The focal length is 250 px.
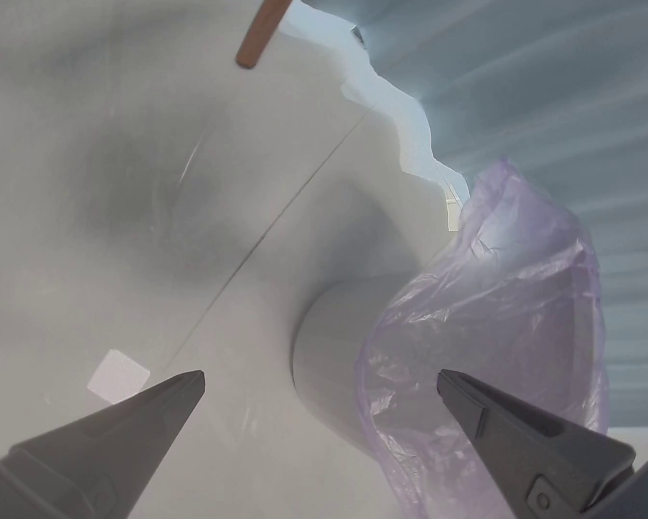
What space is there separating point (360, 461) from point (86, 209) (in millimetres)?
433

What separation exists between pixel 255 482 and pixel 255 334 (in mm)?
164

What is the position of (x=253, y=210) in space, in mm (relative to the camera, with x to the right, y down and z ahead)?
(-73, -51, 253)

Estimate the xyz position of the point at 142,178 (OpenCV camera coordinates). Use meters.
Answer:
(-0.164, -0.073, 0.189)

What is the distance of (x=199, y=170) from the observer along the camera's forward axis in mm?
222

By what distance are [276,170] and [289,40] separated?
0.804ft

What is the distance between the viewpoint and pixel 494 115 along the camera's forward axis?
350mm

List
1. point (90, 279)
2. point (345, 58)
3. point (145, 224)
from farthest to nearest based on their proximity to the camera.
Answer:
point (345, 58) → point (145, 224) → point (90, 279)

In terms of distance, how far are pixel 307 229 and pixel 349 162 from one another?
132 millimetres

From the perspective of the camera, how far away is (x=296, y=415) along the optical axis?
25.3cm

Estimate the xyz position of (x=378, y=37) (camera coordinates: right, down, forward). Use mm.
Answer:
(99, -389, 347)

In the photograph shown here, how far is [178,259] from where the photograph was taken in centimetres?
20.3

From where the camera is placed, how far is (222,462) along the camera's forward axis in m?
0.192

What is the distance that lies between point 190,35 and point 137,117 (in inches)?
5.67

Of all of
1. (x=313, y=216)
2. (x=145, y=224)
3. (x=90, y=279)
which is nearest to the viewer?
(x=90, y=279)

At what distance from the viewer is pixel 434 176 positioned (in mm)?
506

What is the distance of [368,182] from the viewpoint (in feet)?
1.210

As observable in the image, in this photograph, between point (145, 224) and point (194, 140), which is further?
point (194, 140)

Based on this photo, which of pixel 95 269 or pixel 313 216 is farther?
pixel 313 216

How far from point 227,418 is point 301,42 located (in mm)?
520

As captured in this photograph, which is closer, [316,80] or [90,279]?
[90,279]

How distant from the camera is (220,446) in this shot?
195mm

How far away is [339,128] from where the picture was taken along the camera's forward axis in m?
0.347
